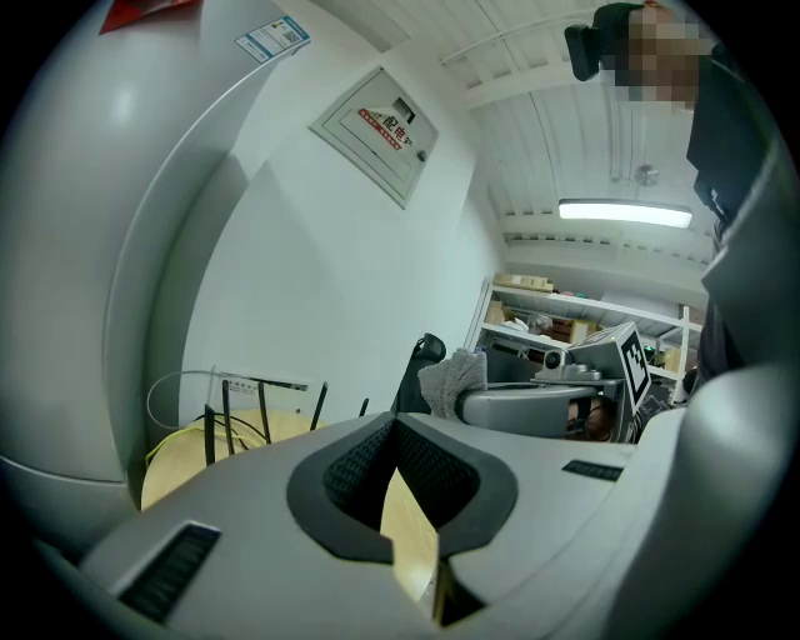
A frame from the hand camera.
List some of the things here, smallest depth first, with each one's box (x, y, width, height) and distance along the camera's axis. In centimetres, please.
black office chair: [392, 334, 54, 81]; 121.7 cm
white metal shelf: [481, 322, 89, 28]; 158.6 cm
cardboard box: [494, 272, 60, 20]; 158.7 cm
cardboard box: [485, 301, 20, 24]; 192.6 cm
cardboard box: [545, 318, 27, 26]; 197.9 cm

